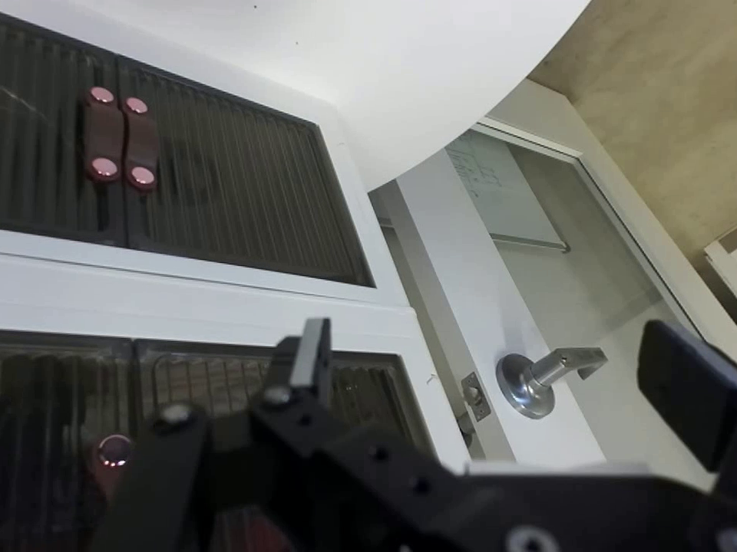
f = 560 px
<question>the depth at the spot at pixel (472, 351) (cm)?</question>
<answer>71.3 centimetres</answer>
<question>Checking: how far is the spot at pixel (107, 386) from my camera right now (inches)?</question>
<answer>11.8 inches</answer>
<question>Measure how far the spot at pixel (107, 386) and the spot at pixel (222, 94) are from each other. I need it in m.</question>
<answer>0.315 metres</answer>
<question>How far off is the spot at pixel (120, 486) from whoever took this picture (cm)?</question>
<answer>9.2 centimetres</answer>
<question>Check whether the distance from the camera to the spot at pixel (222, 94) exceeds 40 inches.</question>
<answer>No</answer>
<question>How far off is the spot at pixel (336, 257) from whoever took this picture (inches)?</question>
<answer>18.2 inches</answer>
